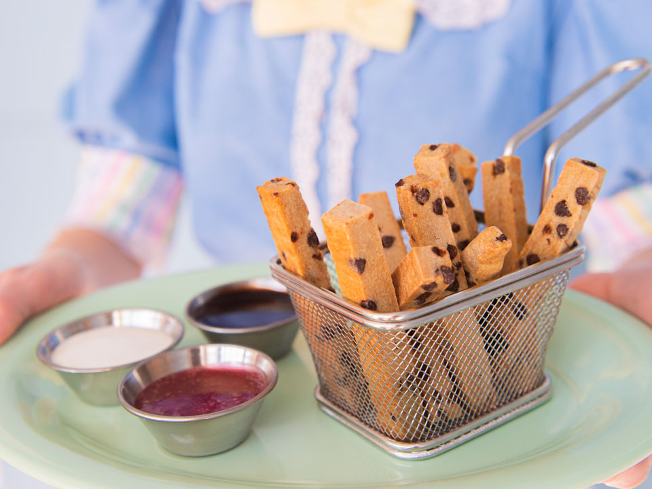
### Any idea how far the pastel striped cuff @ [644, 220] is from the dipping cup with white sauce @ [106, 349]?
30.6 cm

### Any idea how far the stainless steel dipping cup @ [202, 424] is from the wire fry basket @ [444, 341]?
8.9 cm

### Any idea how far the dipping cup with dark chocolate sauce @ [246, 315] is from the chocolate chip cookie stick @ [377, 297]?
13.1 cm

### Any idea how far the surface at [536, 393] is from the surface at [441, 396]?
5.1 cm

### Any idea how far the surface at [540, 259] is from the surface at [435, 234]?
4.6 cm

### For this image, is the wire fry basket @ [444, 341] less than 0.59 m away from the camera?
Yes

